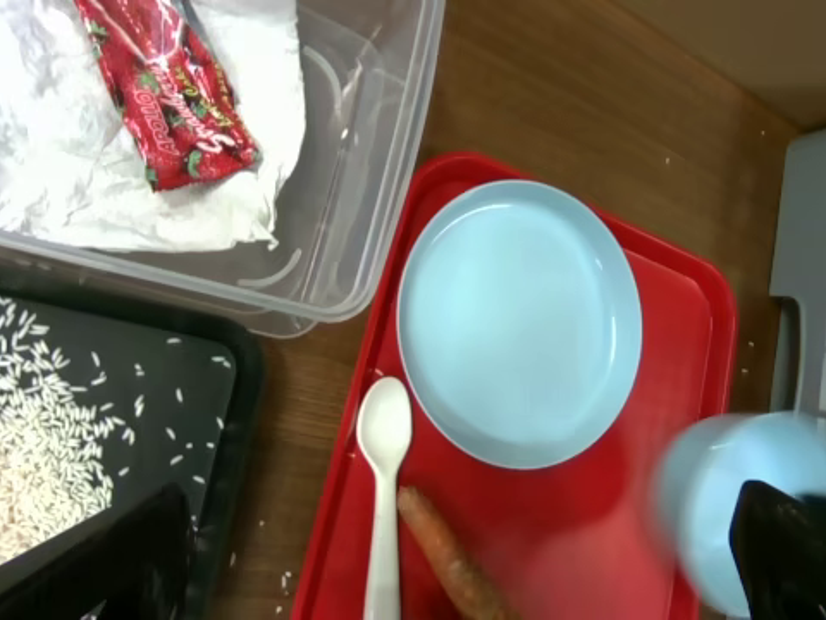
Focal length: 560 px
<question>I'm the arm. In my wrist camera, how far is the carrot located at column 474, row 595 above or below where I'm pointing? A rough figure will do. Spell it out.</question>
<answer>down by two hundred eighteen millimetres</answer>
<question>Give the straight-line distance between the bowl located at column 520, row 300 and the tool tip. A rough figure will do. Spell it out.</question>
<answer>two hundred eighty-nine millimetres</answer>
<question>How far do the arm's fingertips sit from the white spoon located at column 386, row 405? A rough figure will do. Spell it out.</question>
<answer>two hundred thirty-five millimetres</answer>
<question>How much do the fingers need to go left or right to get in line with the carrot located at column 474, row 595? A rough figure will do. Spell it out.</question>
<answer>right by six millimetres</answer>
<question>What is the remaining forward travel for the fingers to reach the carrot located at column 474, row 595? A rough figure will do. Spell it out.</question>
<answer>one hundred forty-seven millimetres</answer>
